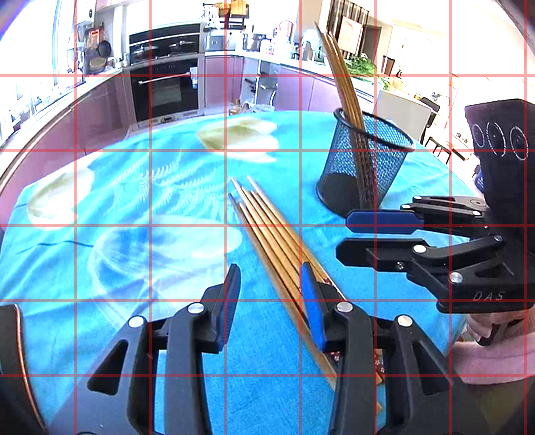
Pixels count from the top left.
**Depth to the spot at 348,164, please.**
7.2 inches

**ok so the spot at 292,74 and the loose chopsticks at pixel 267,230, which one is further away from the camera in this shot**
the spot at 292,74

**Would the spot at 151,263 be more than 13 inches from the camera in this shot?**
no

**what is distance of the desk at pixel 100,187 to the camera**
7.7 inches

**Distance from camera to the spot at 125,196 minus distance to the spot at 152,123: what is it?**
-68.0 inches

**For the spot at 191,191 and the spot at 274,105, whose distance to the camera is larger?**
the spot at 274,105

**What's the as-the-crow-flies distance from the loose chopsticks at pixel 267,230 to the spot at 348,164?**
3.9 inches

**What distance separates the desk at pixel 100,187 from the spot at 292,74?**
50.7 inches

